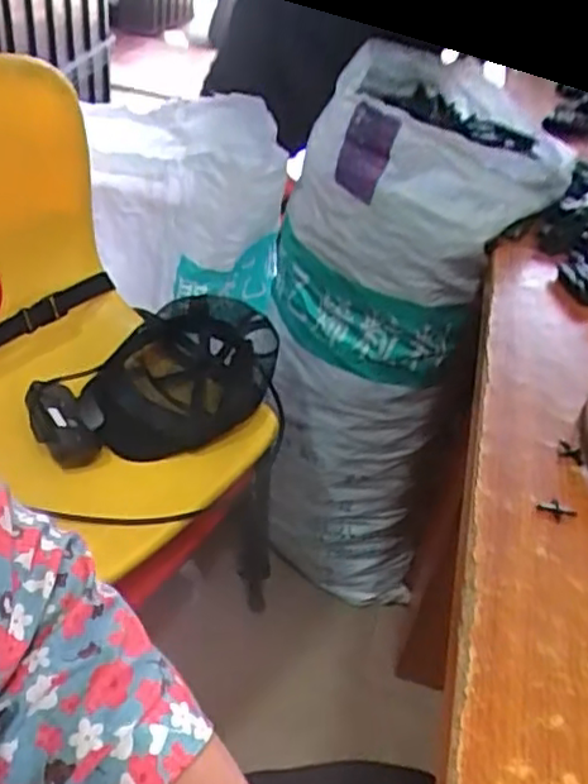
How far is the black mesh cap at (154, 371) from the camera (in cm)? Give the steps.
Edges: (28, 417), (279, 348)
Real span ≈ 27.9 cm
Span in pixels = √((279 − 28)² + (417 − 348)²) = 260 px
Focal length ≈ 770 px
Distance from the camera = focal length × real span ÷ span in pixels = 770 × 27.9 ÷ 260 = 82.6 cm
